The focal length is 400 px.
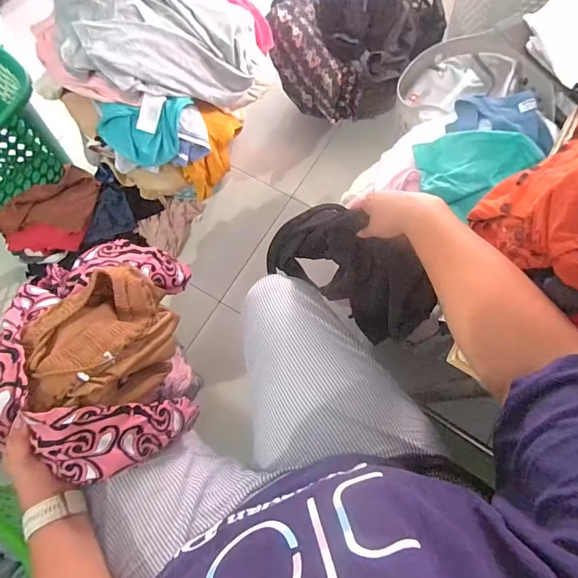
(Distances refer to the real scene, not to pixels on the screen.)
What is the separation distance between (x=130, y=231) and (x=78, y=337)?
72.6cm

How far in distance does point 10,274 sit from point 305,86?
1006mm

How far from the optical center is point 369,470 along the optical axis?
0.327 m

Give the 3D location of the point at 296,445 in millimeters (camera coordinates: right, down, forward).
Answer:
(10, 204, 520)

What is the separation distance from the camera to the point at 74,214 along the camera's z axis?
1.057m

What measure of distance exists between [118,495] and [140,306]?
246 millimetres

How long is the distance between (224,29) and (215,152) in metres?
0.217

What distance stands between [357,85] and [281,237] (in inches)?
23.34

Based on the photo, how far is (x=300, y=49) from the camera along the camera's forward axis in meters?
1.023

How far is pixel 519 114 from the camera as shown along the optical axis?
681 mm

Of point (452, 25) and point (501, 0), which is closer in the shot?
point (501, 0)

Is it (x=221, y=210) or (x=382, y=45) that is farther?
(x=221, y=210)

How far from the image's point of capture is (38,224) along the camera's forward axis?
101.1 cm

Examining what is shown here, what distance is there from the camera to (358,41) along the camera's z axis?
993mm

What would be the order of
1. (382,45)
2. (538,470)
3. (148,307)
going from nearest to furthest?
1. (538,470)
2. (148,307)
3. (382,45)

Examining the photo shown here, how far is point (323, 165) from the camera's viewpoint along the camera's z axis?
1.206 metres

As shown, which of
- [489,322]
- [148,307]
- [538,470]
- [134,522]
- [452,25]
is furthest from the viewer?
[452,25]

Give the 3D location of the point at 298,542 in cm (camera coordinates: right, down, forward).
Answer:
(0.7, 17.8, 28.1)

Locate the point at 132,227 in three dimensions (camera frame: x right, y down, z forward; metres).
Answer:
(-0.454, -0.179, 1.156)

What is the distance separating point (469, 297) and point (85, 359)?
438mm

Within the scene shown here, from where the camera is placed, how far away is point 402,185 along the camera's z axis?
69.8 cm

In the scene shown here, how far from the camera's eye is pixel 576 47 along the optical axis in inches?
19.82

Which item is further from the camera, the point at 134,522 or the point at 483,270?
the point at 134,522
